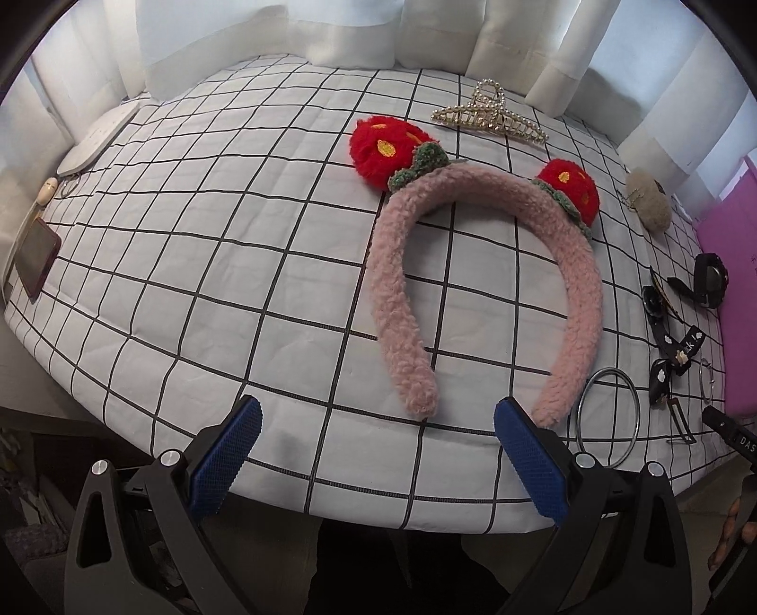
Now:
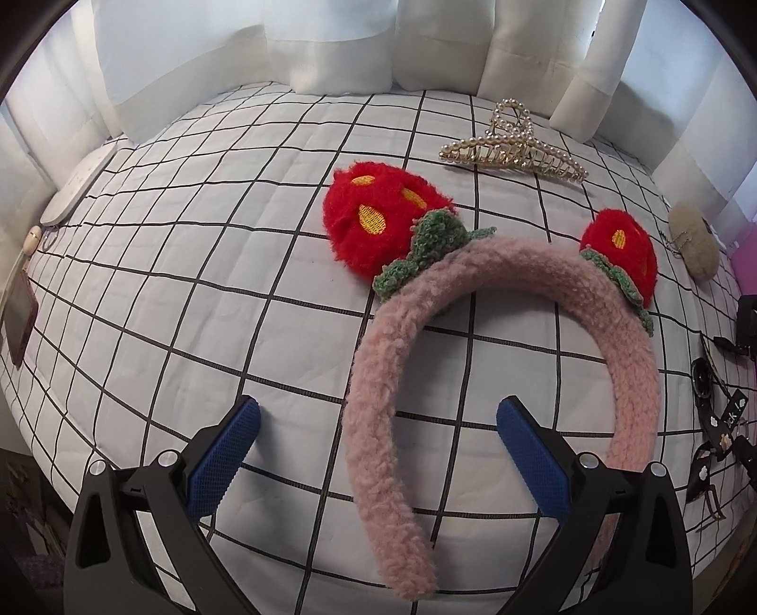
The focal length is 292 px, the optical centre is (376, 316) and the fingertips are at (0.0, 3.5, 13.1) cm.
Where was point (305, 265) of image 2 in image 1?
[333, 183]
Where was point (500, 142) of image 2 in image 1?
[477, 110]
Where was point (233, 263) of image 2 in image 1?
[275, 181]
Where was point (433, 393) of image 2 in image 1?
[426, 263]
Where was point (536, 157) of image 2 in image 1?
[506, 123]
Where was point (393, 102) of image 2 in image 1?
[396, 77]
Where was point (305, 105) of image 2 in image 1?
[323, 75]
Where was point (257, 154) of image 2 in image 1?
[286, 109]
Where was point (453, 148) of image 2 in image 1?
[441, 112]
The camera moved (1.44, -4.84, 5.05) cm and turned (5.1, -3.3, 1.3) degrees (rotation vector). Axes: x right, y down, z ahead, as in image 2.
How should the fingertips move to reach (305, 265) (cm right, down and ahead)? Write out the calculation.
Match in image 1: (333, 183)
Lens distortion: too large to triangulate
Estimated depth ≈ 13.9 cm
Right of the camera = (x − centre x) × depth ÷ focal length = (305 − 376) × 13.9 ÷ 292 = -3.4 cm
Down from the camera = (y − centre y) × depth ÷ focal length = (265 − 316) × 13.9 ÷ 292 = -2.4 cm
From the fingertips = (right, down, depth) − fingertips = (-3.4, -2.4, 13.9) − (0.0, 3.5, 13.1) = (-3.4, -5.9, 0.8) cm
Between the fingers? no
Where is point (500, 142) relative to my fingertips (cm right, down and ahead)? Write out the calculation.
Match in image 1: (477, 110)
Lens distortion: too large to triangulate
Estimated depth ≈ 14.8 cm
Right of the camera ≈ 7.8 cm
Down from the camera ≈ -11.0 cm
From the fingertips = (right, down, depth) − fingertips = (7.8, -11.0, 14.8) − (0.0, 3.5, 13.1) = (7.8, -14.5, 1.7) cm
Between the fingers? no
